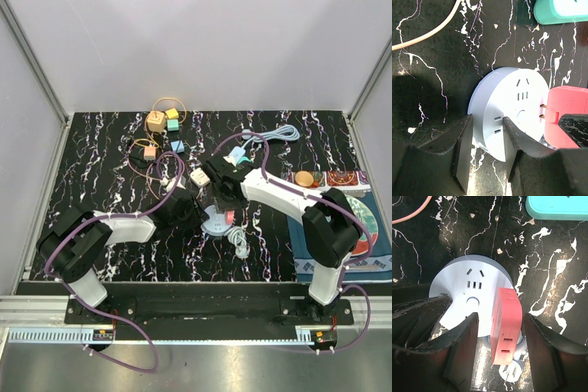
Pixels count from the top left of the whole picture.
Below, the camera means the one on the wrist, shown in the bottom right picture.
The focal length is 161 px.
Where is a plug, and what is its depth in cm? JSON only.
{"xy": [505, 322], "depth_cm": 12.4}
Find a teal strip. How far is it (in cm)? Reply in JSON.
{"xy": [579, 206], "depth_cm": 14.2}
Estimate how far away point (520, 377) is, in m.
0.29
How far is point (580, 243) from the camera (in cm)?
19.3
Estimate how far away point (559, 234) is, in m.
0.19
